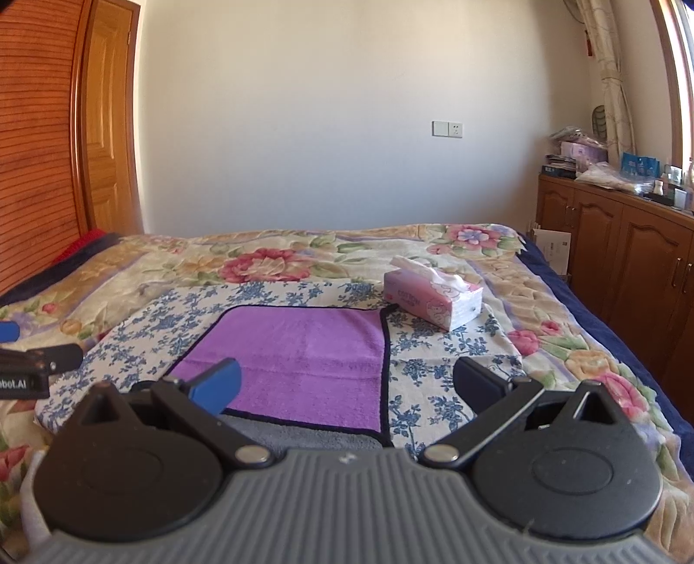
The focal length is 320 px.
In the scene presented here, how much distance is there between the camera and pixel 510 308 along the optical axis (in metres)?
0.595

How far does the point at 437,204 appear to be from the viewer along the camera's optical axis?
176.8cm

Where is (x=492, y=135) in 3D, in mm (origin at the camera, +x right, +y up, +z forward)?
(824, 857, 1580)

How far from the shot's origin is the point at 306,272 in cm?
81.6

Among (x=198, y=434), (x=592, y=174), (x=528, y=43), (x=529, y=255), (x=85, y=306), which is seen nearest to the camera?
(x=198, y=434)

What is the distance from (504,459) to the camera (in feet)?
0.168

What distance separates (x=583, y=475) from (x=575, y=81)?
232.0 centimetres

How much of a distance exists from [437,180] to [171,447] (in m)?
1.856

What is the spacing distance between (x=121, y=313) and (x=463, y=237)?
3.291ft

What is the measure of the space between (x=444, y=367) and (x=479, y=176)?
63.14 inches

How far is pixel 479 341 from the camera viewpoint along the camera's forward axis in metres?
0.464

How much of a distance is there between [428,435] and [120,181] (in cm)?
216.6

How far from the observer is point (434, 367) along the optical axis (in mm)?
407

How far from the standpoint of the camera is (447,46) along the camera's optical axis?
139.8 centimetres

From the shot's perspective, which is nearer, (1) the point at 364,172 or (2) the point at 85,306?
(2) the point at 85,306

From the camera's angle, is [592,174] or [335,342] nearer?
[335,342]

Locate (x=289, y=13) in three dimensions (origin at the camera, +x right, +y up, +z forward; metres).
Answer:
(-0.350, 1.587, 1.360)

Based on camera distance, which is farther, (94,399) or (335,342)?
(335,342)

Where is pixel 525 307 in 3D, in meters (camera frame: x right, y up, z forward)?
(0.365, -0.049, 0.594)

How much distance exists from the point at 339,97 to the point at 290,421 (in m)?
1.722

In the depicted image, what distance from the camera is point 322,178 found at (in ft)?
5.764

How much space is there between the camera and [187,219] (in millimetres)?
1896

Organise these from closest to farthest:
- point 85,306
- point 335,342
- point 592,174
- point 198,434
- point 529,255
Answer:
point 198,434, point 335,342, point 85,306, point 529,255, point 592,174
